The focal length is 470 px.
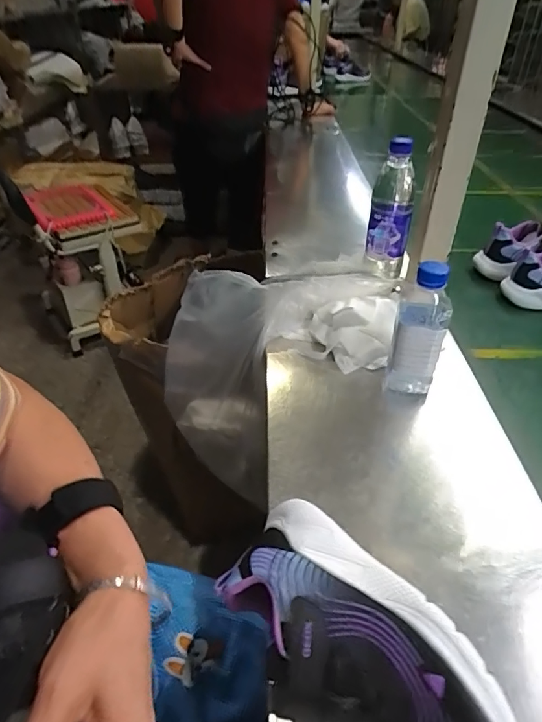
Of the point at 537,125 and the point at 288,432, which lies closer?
the point at 288,432

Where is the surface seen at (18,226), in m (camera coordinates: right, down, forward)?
(-1.108, -0.591, 2.082)

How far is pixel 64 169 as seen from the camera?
6.255 ft

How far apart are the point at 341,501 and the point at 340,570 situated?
0.14m

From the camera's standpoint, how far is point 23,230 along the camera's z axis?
81.81 inches

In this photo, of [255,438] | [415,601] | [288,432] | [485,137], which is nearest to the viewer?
[415,601]

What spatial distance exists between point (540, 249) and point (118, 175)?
1.65 metres

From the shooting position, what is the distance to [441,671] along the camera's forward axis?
28.0cm

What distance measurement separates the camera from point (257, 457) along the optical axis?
0.85 m

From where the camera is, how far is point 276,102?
67.58 inches

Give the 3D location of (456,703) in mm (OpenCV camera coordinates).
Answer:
(108, 199, 275)

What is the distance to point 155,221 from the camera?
7.340ft

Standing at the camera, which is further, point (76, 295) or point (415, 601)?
point (76, 295)

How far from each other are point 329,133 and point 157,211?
92.3 cm

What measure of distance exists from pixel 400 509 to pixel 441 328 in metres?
0.20

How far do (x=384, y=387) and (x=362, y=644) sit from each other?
0.34m

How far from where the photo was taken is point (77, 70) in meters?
2.37

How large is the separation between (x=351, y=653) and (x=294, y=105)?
1.80 metres

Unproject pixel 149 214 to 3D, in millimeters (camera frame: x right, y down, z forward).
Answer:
(-569, -687, 2219)

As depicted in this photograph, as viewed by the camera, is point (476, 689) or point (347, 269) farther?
point (347, 269)

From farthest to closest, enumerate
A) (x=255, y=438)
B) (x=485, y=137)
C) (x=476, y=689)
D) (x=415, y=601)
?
(x=485, y=137) > (x=255, y=438) > (x=415, y=601) > (x=476, y=689)

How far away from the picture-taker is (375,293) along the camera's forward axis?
0.69m

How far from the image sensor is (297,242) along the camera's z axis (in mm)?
887
